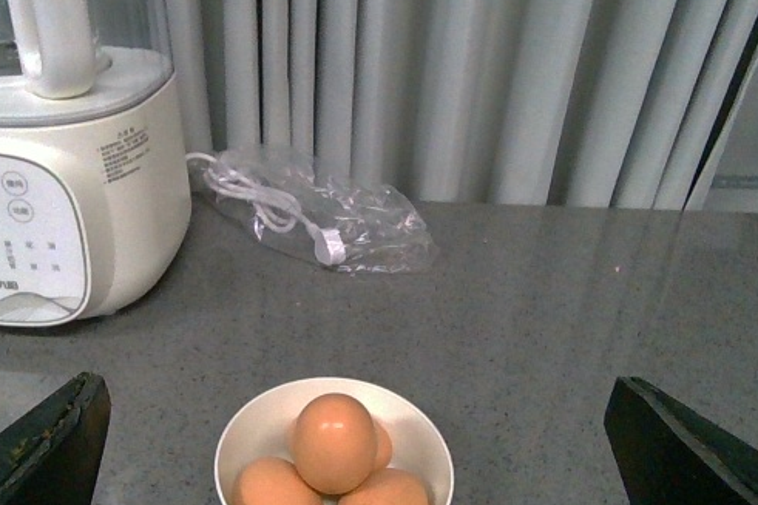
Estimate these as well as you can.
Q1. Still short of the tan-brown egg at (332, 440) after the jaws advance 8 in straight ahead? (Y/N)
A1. N.

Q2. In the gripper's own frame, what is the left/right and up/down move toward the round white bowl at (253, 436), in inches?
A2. Left: 1 in, down: 7 in.

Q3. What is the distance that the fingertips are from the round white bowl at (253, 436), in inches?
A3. roughly 10 in

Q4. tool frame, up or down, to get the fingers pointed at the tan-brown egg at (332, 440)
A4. Down.

